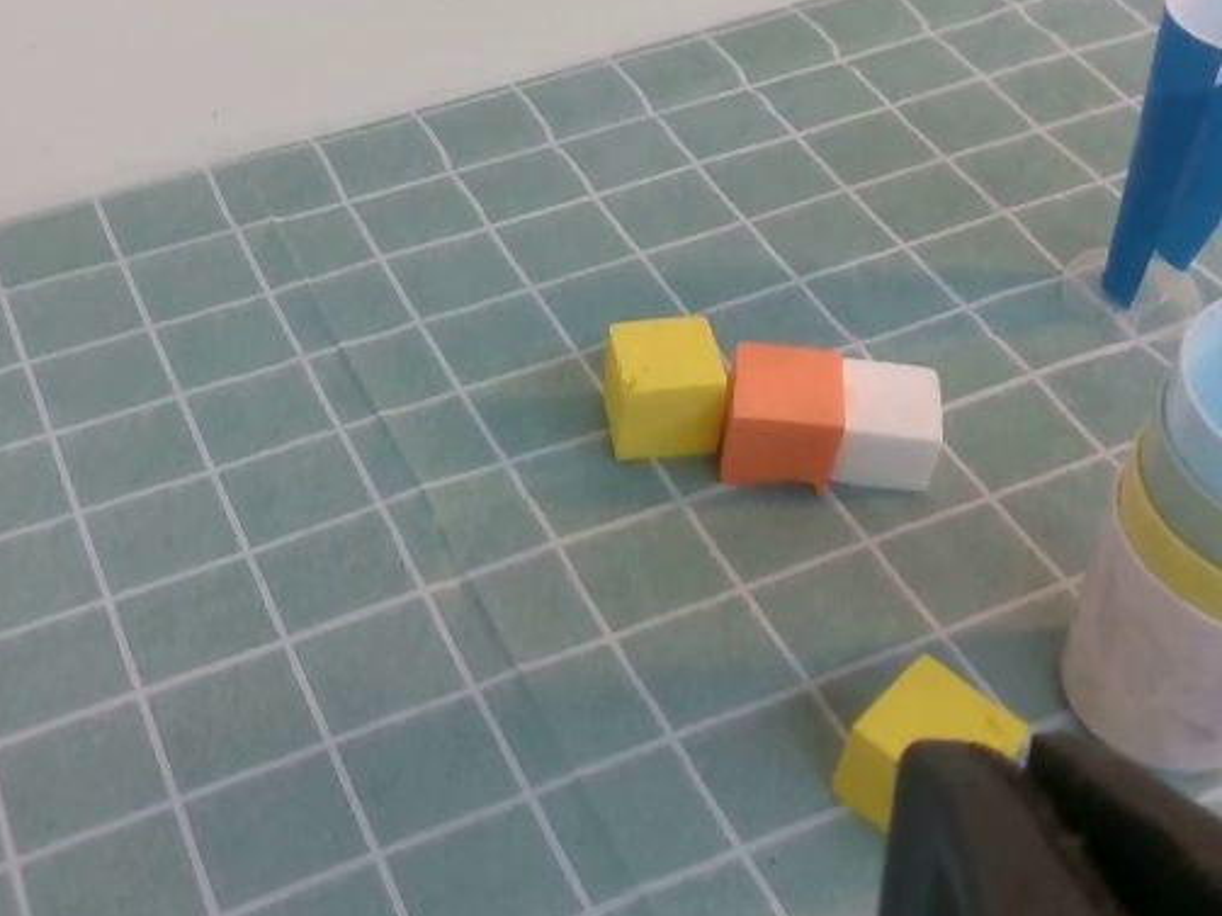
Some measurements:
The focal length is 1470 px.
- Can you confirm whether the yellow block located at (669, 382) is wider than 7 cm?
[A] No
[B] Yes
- [A]
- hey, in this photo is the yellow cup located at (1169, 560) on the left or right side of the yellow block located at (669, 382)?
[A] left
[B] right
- [B]
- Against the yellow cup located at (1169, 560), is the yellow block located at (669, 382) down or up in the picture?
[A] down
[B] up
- [B]
